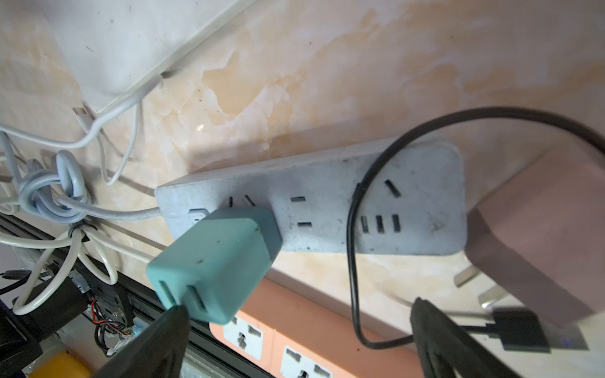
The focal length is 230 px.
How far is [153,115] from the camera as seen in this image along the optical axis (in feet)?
0.555

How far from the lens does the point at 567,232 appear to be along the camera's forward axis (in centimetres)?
7.8

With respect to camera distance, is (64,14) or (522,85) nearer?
(522,85)

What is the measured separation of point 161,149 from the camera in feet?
0.586

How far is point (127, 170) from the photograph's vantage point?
20.7 centimetres

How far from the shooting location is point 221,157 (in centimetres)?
15.8

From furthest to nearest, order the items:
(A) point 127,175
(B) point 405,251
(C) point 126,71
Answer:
(A) point 127,175
(C) point 126,71
(B) point 405,251

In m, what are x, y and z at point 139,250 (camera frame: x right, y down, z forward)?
(-0.180, 0.063, 0.252)

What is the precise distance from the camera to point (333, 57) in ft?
0.358

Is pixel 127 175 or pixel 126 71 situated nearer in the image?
pixel 126 71

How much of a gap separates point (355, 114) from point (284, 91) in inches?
1.59

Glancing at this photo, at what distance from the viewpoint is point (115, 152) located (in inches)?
8.06

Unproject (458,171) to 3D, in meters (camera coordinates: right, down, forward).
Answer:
(0.056, -0.006, 0.083)

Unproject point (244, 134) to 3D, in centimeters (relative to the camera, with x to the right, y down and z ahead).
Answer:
(-3.7, -3.2, 14.4)

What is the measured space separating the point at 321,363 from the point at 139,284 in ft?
0.848

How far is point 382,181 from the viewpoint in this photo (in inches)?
3.66

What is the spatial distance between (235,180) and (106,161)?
0.176 metres

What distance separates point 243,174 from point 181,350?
75mm

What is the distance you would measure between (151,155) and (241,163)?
9.0cm

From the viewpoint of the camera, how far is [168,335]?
81 millimetres

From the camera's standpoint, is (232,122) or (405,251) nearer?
(405,251)

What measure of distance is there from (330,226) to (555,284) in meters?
0.083

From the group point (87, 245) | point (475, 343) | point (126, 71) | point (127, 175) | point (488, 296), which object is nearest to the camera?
point (475, 343)
